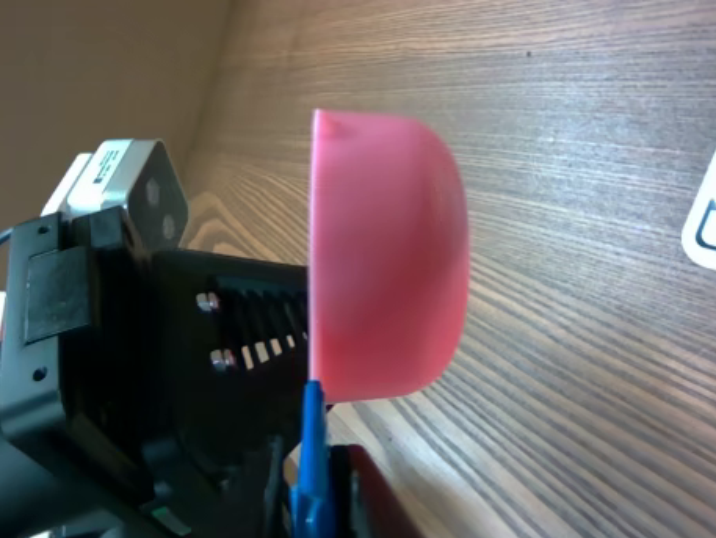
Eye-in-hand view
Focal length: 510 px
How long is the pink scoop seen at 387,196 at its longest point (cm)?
6.7 cm

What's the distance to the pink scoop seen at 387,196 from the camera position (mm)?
111 mm

